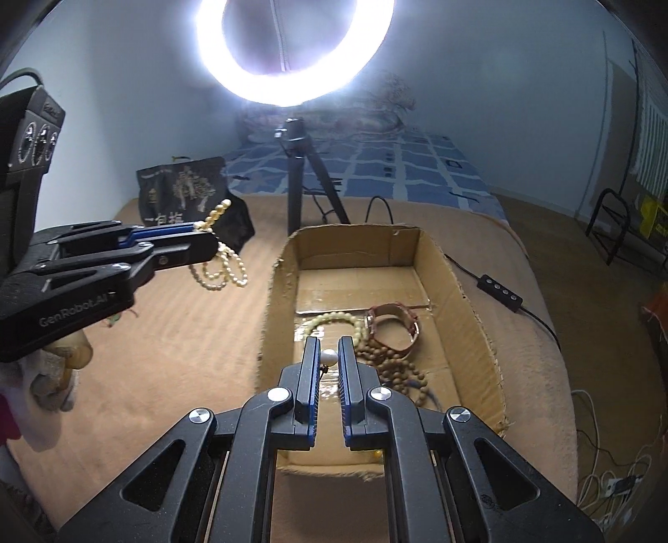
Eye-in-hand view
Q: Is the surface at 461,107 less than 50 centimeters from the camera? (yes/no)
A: no
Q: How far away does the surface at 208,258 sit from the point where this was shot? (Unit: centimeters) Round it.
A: 14
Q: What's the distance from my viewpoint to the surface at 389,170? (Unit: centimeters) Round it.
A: 67
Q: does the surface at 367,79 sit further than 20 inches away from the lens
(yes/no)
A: yes
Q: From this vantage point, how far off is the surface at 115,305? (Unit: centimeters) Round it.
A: 8
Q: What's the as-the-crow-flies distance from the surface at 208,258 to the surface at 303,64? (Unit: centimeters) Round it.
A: 23
